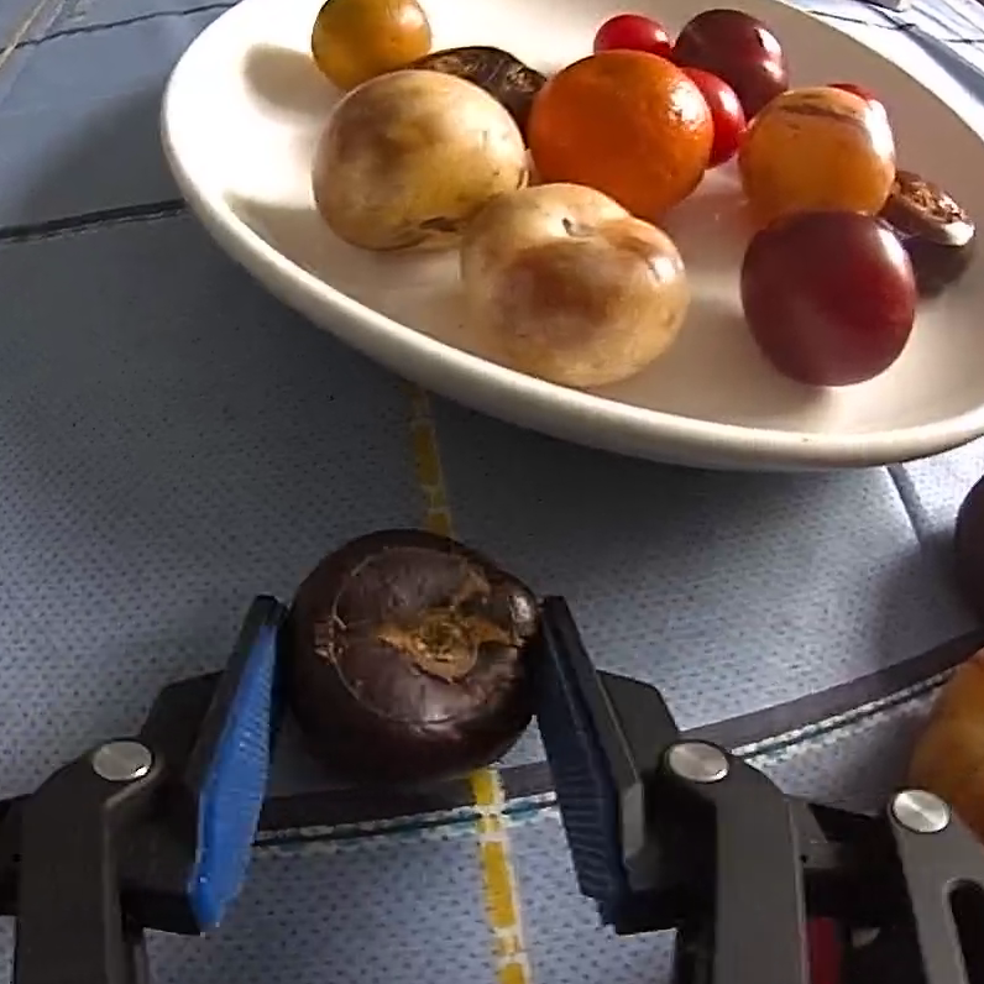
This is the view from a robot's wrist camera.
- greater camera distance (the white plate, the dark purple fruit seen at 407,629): white plate
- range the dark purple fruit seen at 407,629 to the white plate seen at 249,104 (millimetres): 159
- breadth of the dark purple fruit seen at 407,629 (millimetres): 34
